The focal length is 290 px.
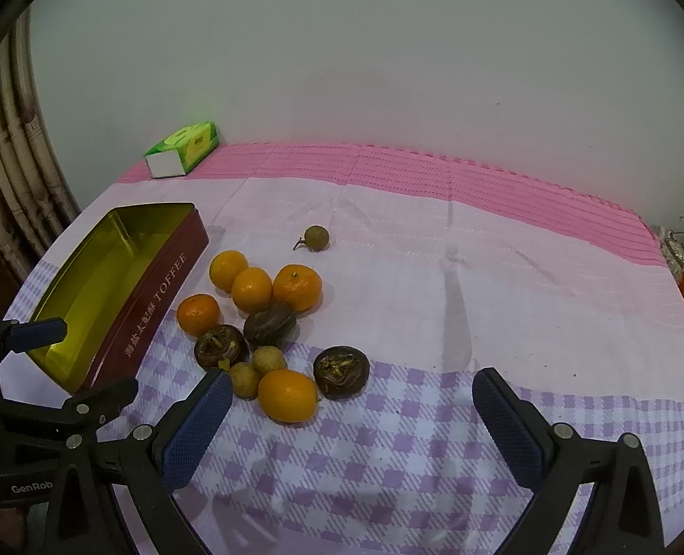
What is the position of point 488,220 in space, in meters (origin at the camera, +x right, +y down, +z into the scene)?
(0.190, -0.075, 0.333)

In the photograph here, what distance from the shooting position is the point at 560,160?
383 millimetres

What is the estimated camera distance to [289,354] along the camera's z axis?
217 millimetres

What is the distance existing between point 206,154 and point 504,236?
551mm

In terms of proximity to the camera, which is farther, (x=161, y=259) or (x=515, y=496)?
(x=161, y=259)

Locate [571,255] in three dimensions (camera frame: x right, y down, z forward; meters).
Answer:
(0.305, -0.032, 0.292)

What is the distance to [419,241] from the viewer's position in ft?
1.00

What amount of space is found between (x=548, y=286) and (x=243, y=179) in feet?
1.46

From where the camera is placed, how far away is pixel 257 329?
0.657 feet

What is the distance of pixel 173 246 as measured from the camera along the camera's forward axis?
252mm

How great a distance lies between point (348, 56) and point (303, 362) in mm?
459

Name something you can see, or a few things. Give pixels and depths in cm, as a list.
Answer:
- stem (299,242): 29.8 cm

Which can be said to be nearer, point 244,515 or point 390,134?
point 244,515

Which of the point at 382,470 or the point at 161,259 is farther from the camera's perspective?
the point at 161,259

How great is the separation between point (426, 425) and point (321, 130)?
493mm

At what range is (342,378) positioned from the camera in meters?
0.18

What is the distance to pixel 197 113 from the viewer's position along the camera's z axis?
1.597 ft

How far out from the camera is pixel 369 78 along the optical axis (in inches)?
15.43
